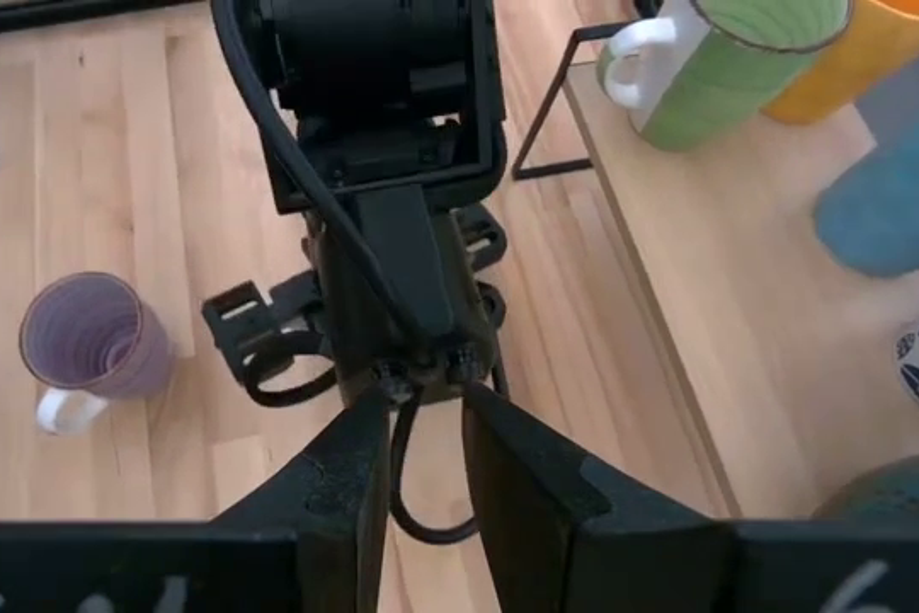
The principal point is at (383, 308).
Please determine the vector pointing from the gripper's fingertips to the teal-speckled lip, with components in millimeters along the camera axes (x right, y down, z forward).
(220, -156, 175)
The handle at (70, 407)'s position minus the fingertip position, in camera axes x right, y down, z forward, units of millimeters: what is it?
(-230, 52, 283)
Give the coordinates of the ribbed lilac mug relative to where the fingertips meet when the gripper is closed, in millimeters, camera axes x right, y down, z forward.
(-242, 2, 340)
